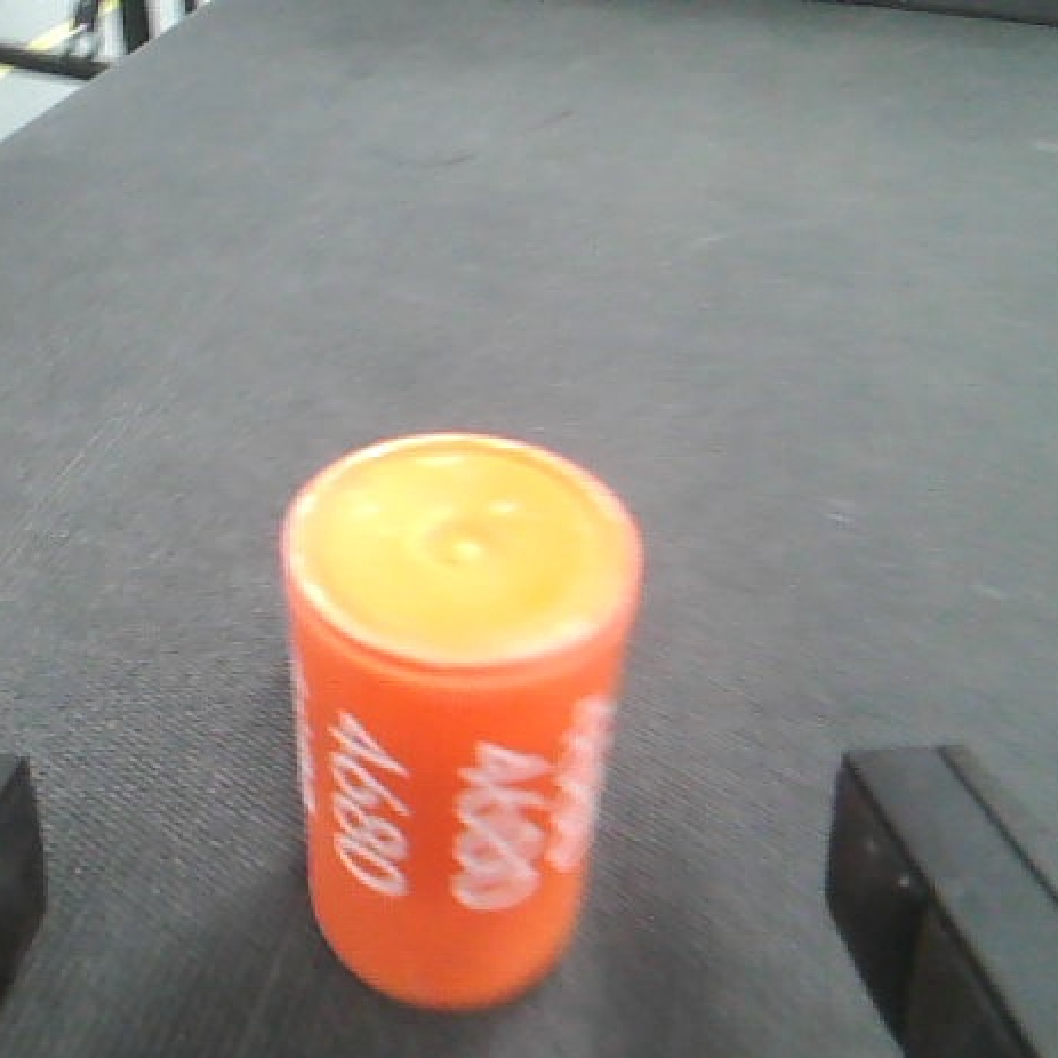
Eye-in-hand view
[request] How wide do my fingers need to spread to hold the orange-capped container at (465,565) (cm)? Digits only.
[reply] 3.9
